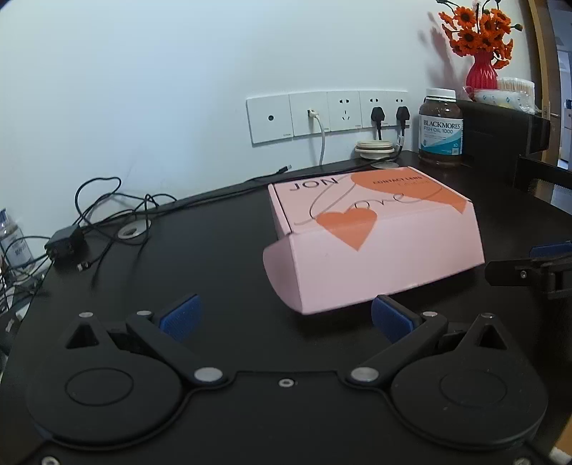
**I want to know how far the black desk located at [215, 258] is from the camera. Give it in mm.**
280

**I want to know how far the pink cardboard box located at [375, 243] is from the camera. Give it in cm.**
18.7

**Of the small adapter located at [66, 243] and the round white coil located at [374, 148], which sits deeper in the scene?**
round white coil

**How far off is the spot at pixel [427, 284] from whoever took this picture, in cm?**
20.3

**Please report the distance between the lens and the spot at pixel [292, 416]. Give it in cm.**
4.7

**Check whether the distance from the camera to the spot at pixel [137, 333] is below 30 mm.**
no

